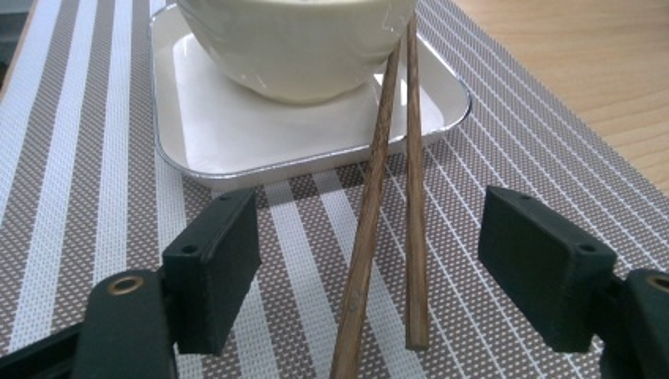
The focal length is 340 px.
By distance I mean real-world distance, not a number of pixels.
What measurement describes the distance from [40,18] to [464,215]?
0.947 feet

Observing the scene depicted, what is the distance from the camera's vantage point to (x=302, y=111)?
0.182 m

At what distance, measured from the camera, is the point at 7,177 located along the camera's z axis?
0.147 m

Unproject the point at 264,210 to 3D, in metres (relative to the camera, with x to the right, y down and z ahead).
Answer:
(-0.030, 0.009, 0.146)

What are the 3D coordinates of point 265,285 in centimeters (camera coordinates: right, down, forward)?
(-2.6, 3.5, 12.7)

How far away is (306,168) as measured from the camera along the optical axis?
150 mm

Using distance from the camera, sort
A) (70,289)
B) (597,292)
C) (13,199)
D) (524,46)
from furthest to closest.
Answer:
(524,46), (13,199), (70,289), (597,292)

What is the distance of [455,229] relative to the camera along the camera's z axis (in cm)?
14.7

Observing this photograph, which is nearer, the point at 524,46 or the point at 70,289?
the point at 70,289

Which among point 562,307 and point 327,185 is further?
point 327,185

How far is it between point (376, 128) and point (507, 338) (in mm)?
93

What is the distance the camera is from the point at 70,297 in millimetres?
119

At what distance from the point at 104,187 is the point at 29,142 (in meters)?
0.050

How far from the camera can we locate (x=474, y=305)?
0.420ft

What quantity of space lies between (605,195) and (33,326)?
0.791 feet

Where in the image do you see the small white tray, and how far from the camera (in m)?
(205, 135), 0.167 m

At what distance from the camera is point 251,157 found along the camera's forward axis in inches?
6.36

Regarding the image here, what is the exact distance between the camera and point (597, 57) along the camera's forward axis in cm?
24.4
